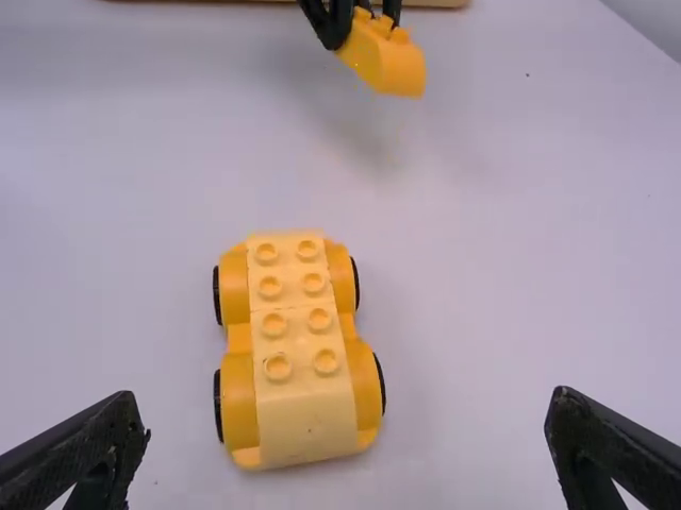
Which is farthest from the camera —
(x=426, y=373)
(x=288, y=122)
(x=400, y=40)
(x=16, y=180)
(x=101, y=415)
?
(x=288, y=122)

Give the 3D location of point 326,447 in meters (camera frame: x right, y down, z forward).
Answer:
(-0.005, 0.063, 0.140)

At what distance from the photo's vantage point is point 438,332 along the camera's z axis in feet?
0.650

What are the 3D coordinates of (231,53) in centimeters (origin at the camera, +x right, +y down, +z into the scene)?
(-8.8, -16.5, 33.2)

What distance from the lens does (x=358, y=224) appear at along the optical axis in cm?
23.4

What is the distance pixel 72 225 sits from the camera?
0.214m

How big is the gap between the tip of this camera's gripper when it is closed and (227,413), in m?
0.062

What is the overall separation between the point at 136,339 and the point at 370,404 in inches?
4.18

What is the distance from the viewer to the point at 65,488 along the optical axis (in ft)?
0.232

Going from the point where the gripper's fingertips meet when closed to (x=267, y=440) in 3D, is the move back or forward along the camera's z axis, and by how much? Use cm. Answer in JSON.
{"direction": "forward", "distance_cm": 3.8}

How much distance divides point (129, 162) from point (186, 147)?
35 mm

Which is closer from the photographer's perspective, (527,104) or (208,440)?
(208,440)

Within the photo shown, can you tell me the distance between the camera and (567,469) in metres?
0.086

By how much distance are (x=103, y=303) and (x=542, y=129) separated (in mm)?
312

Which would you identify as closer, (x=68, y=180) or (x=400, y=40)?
(x=400, y=40)

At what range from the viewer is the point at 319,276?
16.0 centimetres

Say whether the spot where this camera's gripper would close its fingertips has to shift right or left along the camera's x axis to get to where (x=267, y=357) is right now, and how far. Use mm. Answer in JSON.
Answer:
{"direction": "left", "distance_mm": 25}

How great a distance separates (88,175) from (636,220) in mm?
333

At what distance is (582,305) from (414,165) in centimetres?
12.8

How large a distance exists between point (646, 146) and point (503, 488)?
0.290 metres

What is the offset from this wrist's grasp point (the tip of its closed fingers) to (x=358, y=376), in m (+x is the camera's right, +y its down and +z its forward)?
(0.005, 0.007, 0.054)

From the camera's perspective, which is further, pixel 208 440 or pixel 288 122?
pixel 288 122

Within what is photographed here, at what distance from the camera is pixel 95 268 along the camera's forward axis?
7.87 inches

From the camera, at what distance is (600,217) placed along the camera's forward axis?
260 mm

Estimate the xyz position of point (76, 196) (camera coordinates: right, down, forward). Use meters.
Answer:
(-0.145, -0.035, 0.226)

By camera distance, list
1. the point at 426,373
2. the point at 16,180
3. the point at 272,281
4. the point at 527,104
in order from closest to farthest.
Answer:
the point at 272,281
the point at 426,373
the point at 16,180
the point at 527,104

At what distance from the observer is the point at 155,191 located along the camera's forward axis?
0.234 metres
